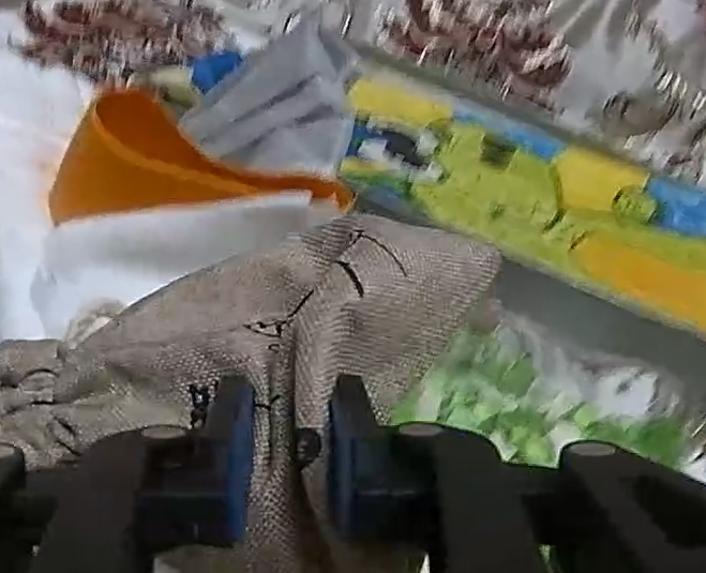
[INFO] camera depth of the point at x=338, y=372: 14.4cm
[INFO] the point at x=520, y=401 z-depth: 26.1cm
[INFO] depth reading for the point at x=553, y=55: 61.9cm
